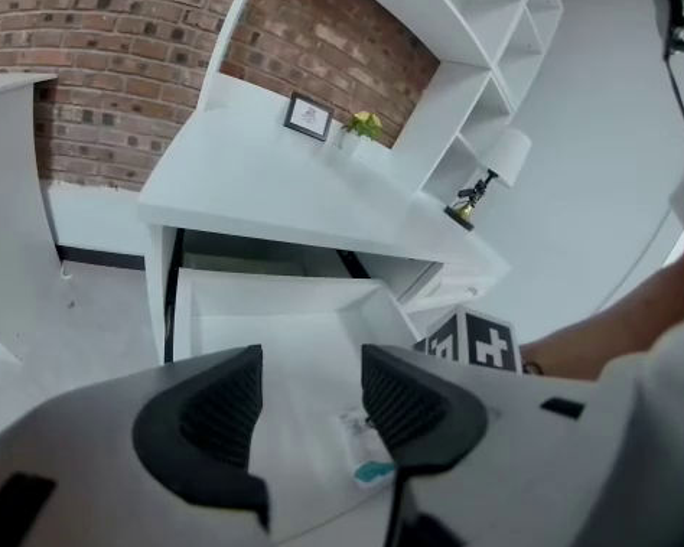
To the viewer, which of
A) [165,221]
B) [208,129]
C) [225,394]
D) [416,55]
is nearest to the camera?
[225,394]

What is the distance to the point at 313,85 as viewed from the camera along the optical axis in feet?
1.869

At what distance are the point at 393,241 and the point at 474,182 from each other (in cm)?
85.6

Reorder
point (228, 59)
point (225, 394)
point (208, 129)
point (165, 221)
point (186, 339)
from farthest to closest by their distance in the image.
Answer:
point (228, 59) > point (208, 129) > point (186, 339) > point (165, 221) > point (225, 394)

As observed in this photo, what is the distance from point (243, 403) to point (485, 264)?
1.971 feet

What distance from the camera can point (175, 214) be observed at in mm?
108

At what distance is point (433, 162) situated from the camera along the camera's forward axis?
679 millimetres

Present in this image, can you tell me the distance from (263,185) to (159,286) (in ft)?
0.455

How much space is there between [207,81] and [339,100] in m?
0.542

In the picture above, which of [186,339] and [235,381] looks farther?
[186,339]

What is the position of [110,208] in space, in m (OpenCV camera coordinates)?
(-0.831, -0.204, 0.506)

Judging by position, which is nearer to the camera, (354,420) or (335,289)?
(354,420)

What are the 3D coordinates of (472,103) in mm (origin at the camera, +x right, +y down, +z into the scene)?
(452, -534, 541)

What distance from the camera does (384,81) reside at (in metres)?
0.648

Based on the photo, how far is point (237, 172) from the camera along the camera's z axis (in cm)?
17.7

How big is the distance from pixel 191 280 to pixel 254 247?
21.6 centimetres

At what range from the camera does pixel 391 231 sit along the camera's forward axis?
270 mm

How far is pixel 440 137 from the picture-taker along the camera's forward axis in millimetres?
648

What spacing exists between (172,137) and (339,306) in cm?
73.5

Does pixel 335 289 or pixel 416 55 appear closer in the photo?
pixel 335 289

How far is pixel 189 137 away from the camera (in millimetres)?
184

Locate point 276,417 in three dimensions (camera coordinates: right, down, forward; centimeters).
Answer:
(-7.3, 17.6, 23.7)

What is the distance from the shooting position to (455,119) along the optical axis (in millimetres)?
596
